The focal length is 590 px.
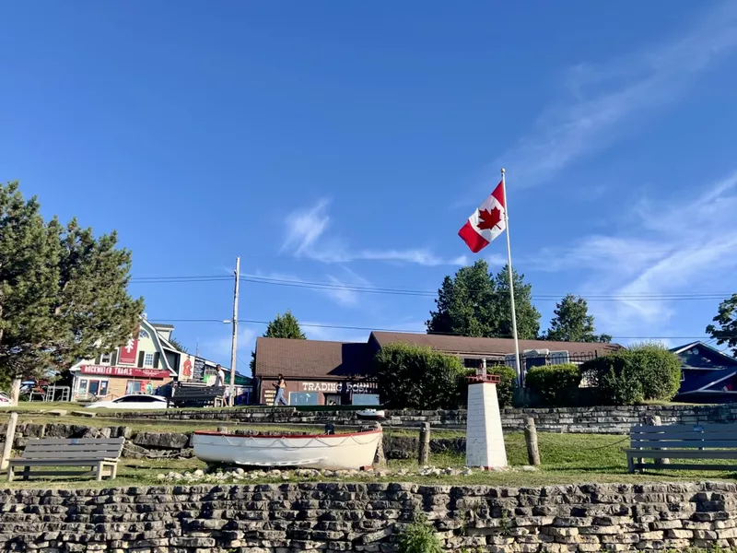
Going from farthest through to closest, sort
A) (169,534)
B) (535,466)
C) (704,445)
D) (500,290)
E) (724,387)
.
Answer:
(500,290)
(724,387)
(535,466)
(704,445)
(169,534)

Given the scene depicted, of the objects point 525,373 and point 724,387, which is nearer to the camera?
point 525,373

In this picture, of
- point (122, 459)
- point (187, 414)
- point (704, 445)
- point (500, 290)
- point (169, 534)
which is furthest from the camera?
point (500, 290)

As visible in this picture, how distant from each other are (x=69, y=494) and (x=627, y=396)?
58.2 ft

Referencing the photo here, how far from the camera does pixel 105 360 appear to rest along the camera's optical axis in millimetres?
43625

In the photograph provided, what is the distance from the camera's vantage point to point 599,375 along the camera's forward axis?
21234 mm

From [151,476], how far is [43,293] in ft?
40.4

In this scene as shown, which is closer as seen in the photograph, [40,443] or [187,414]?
[40,443]

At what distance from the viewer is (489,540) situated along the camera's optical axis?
26.8 ft

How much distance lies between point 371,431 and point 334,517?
466 centimetres

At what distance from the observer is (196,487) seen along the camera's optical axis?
948cm

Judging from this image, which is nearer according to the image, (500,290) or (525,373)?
(525,373)

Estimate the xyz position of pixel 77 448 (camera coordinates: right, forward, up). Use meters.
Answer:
(-6.10, 12.44, -3.61)

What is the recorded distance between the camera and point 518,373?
73.9ft

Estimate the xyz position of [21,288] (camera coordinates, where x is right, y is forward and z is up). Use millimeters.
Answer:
(-12235, 20891, -406)

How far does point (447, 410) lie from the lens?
1966 centimetres

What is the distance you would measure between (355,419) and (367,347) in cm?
1904

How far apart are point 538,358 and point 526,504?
69.4 feet

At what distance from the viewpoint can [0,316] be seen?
2092cm

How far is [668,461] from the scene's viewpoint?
478 inches

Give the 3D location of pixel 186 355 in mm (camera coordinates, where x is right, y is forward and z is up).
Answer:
(-15400, 50125, -6667)

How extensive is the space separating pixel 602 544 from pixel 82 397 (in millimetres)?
39072

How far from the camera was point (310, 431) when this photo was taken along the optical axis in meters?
18.7
